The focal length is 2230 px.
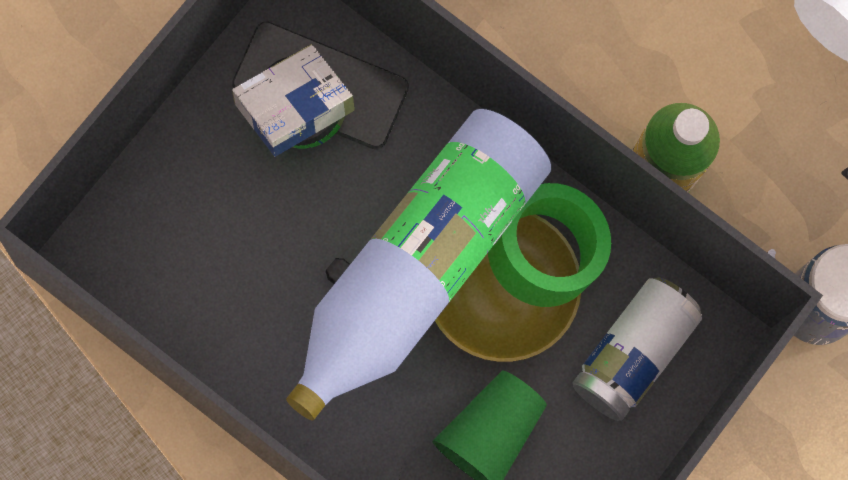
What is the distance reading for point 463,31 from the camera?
1.976m

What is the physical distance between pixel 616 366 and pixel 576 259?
0.109 m

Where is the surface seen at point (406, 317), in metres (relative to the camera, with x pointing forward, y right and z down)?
(1.904, -0.015, 0.066)

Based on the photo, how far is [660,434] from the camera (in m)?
2.082

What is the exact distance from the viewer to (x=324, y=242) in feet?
6.892

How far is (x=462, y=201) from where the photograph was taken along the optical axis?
76.09 inches

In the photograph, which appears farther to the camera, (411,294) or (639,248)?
(639,248)

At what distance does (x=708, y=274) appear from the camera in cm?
209.8

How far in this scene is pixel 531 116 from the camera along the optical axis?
2052 mm

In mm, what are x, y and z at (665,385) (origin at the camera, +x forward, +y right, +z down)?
(2092, 226, 136)

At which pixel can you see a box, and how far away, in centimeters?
(293, 100), 202.8 centimeters

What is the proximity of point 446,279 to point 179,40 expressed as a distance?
33.2cm

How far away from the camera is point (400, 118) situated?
2.129 metres

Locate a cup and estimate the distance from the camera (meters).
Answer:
(492,428), 2.000 meters

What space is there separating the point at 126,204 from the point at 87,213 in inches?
1.47

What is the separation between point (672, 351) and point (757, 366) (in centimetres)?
12.0

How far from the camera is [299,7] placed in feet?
7.040

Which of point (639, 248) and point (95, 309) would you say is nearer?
point (95, 309)
